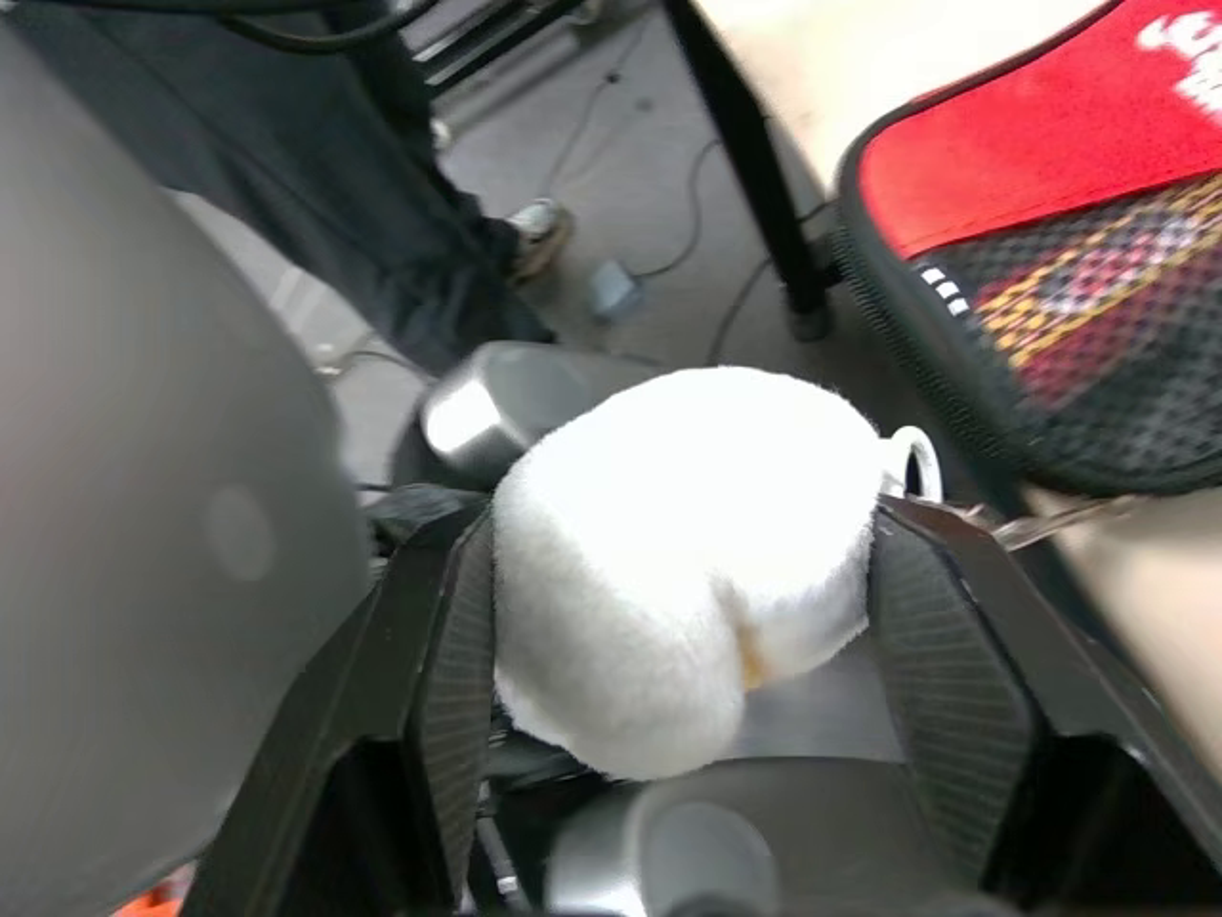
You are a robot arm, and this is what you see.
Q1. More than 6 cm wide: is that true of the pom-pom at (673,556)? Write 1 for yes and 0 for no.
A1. 0

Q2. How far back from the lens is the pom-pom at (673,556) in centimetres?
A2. 8.9

